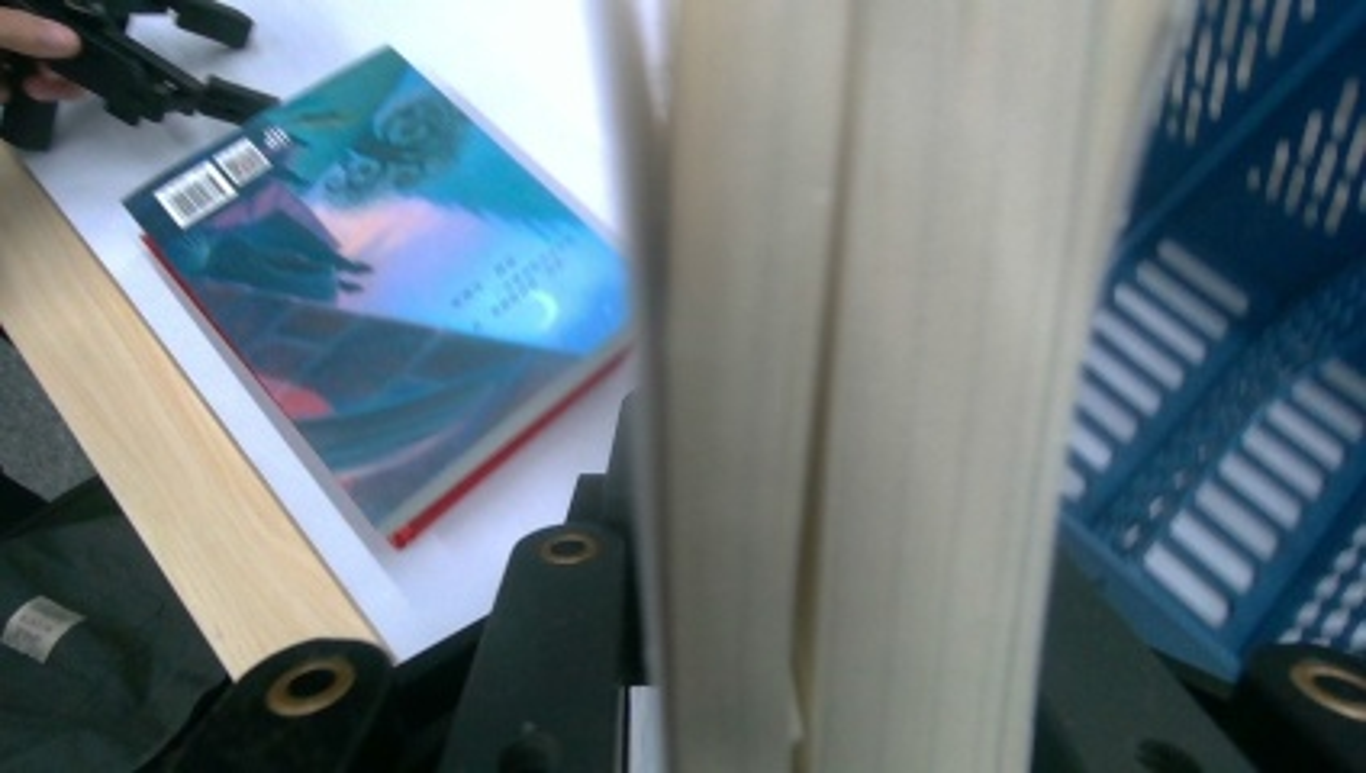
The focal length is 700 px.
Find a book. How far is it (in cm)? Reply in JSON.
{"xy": [404, 281], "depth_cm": 34.6}
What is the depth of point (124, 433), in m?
0.377
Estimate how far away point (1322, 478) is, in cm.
35.9
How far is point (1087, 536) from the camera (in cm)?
25.7
